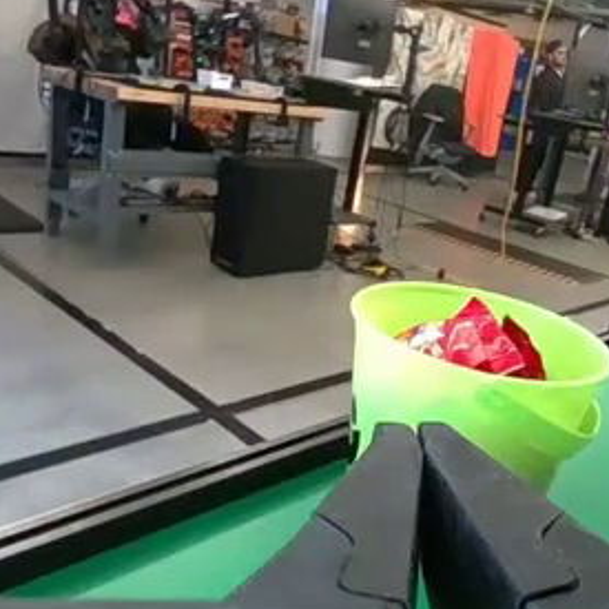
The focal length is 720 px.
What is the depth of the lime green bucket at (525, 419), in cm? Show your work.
Physical size ~ 12.2 cm
Edge pixels: (356, 357), (596, 407)
Size in the image = sqrt((596 - 356)**2 + (407 - 357)**2) = 245 px
Depth = focal length * physical size / size in the image = 720 * 12.2 / 245 = 35.9 cm
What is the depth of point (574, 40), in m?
5.377
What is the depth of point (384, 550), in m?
0.066
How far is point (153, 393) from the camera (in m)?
2.356
